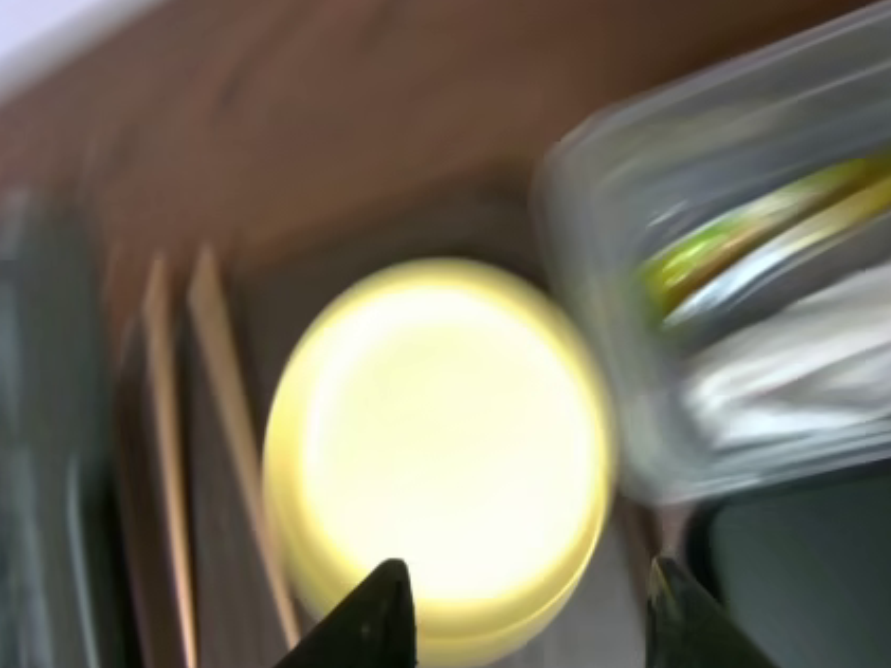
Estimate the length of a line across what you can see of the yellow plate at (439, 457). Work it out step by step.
Physical size ≈ 18.4 cm
Edge pixels: (282, 379), (597, 536)
Apparent size = √((597 - 282)² + (536 - 379)²) = 352 px
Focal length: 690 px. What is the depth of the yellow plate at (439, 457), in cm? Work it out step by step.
Depth = focal length × physical size / apparent size = 690 × 18.4 / 352 = 36.1 cm
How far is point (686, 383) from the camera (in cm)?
30.2
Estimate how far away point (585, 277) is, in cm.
33.0
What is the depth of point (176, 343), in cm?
41.2
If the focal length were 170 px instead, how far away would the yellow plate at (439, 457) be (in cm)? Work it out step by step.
Depth = focal length × physical size / apparent size = 170 × 18.4 / 352 = 8.9 cm
